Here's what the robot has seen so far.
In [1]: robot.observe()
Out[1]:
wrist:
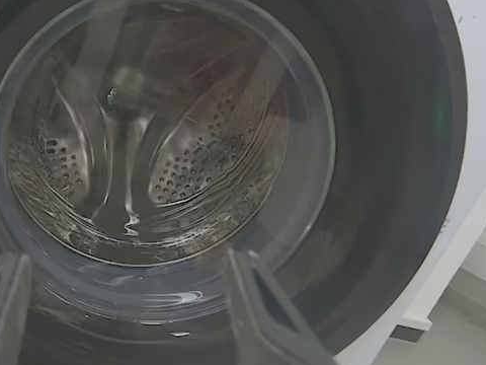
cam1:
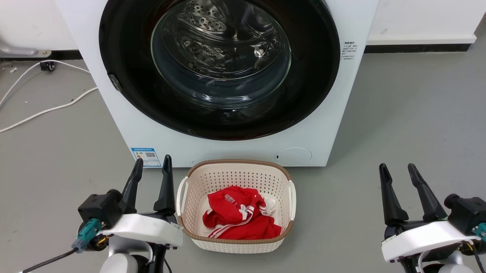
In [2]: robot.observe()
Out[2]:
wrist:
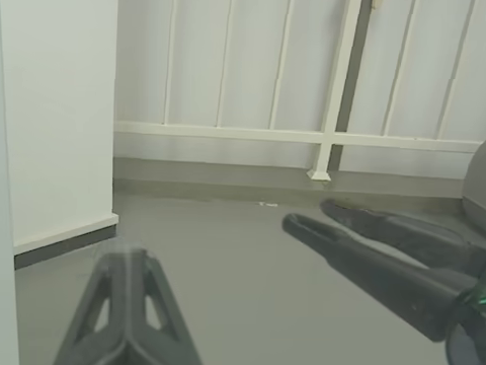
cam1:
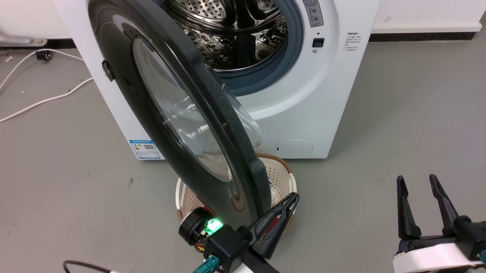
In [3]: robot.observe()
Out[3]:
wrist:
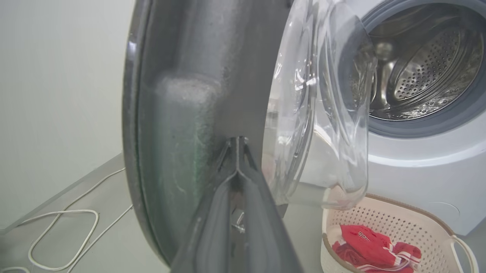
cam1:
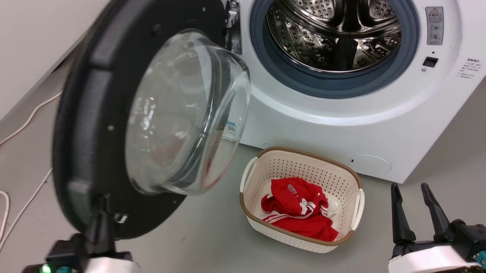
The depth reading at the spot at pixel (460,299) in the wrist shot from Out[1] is 179.3 cm.
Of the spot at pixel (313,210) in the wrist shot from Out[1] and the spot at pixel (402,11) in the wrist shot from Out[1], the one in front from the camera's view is the spot at pixel (402,11) in the wrist shot from Out[1].
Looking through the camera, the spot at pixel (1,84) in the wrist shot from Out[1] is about 37.9 cm away.
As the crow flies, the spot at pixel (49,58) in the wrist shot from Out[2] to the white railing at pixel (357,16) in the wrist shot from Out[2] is 116.6 cm.
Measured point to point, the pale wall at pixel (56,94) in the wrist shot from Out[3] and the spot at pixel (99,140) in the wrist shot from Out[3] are 24.9 cm apart.
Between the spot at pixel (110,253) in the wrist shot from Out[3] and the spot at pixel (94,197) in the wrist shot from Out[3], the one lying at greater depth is the spot at pixel (94,197) in the wrist shot from Out[3].
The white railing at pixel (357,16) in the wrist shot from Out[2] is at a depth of 190.3 cm.
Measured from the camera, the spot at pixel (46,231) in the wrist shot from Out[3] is 66.6 cm away.
